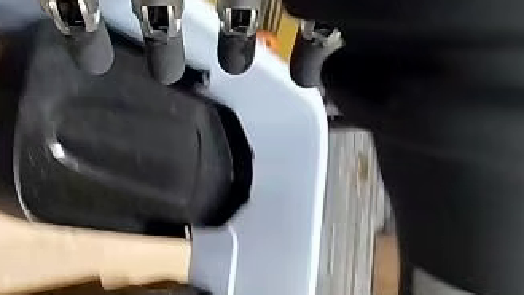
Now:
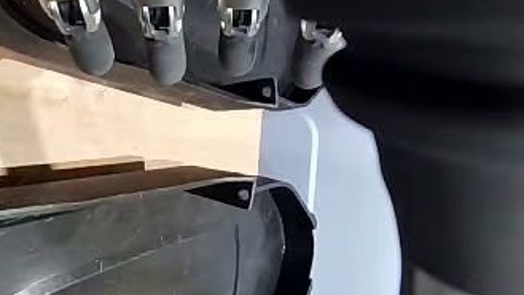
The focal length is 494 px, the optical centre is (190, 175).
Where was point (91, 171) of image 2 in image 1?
[64, 285]
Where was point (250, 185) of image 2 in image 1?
out of view
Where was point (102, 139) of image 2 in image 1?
[73, 262]
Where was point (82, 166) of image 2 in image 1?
[59, 287]
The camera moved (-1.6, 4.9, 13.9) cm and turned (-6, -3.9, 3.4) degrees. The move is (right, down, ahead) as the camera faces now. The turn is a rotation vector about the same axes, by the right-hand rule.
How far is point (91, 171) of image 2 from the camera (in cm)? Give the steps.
In image 1: (64, 285)
Lens distortion: small
Without the rotation = (64, 285) rotated by (6, 3.9, -3.4) degrees = (106, 237)
Shift in y = 237 - 171 = 66 px
Pixels from centre = 237 - 175 = 62 px
Depth = (focal length · move down - pixels from centre · move ahead) / shift = (494 · 4.9 - 62 · 13.9) / 66 = (2420.6 - 861.8) / 66 = 1558.8 / 66 = 23.6 cm
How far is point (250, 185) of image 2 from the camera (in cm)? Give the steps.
In image 1: out of view, so can't triangulate
Estimated depth ≈ 24.1 cm
